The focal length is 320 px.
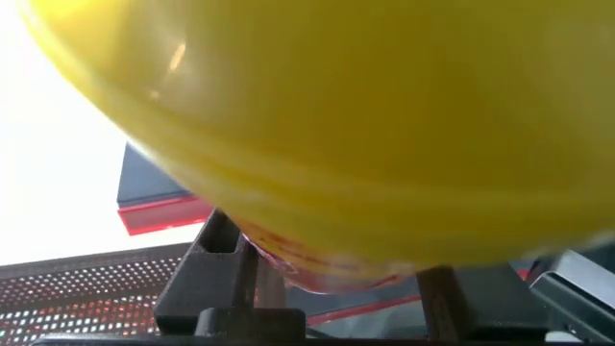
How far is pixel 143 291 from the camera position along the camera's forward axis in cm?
42.9

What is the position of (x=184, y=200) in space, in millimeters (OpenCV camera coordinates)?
(-154, 30, 401)

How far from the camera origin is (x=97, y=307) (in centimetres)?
42.9

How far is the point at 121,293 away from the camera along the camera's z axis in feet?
1.395

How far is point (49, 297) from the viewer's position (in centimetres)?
40.5

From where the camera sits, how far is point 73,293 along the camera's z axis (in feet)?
1.341

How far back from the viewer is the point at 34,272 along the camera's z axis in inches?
14.58

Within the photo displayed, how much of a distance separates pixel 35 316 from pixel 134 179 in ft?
0.745

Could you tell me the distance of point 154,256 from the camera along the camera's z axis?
0.395 m

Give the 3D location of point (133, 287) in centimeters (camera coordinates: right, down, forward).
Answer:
(-23.2, 14.8, 42.2)

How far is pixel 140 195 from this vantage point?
394 mm
